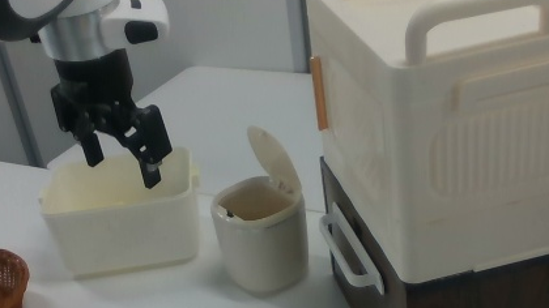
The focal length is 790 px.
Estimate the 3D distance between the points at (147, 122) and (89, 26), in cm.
11.4
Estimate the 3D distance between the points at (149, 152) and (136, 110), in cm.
4.6
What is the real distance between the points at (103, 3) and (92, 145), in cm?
20.8
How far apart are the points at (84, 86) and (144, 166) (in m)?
0.113
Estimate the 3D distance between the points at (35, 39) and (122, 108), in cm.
10.9
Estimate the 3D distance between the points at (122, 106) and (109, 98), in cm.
1.9
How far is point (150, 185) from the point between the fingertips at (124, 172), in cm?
5.0
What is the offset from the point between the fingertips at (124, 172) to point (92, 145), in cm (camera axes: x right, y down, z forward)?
-3.9, -3.3, 0.3
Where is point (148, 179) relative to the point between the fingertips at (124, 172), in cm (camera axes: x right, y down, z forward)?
3.4, 1.1, -3.8
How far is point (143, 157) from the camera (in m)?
0.870
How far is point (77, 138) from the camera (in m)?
0.921
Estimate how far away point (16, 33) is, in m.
0.692
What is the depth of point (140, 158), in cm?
87.3
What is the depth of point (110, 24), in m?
0.775
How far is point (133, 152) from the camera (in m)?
0.873
